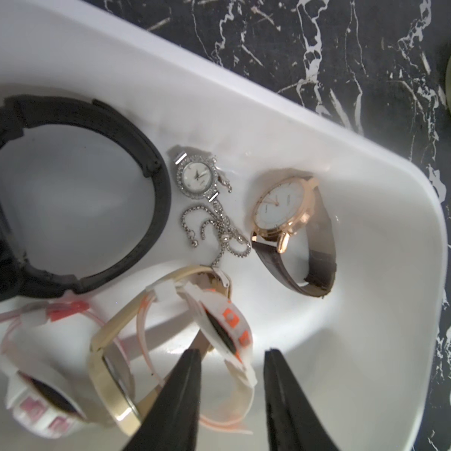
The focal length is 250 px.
Where's the brown strap at pixel column 323, row 266 relative to the claw, left or right? Use a full sentence.

From the hand's current position, the brown strap at pixel column 323, row 266 is to the right.

Where's the white storage box at pixel column 389, row 163 relative to the claw, left or right? Use a full sentence.

From the hand's current position, the white storage box at pixel column 389, row 163 is to the right.

alignment move for the white-orange watch at pixel column 224, row 323 (mm)? Use a full sentence.

Aligning the claw with the white-orange watch at pixel column 224, row 323 in the gripper's own frame takes 4 mm left and 0 mm up.

I'd like the distance from the camera to the white storage box at pixel column 389, row 163. Report lengths in mm. Use a full sentence.

The white storage box at pixel column 389, row 163 is at a depth of 118 mm.

Along the approach direction, how far is the brown strap at pixel column 323, row 266 past the fingertips (mm)? Use a full sentence.

Measured along the approach axis, the fingertips are short of the brown strap at pixel column 323, row 266 by 74 mm.

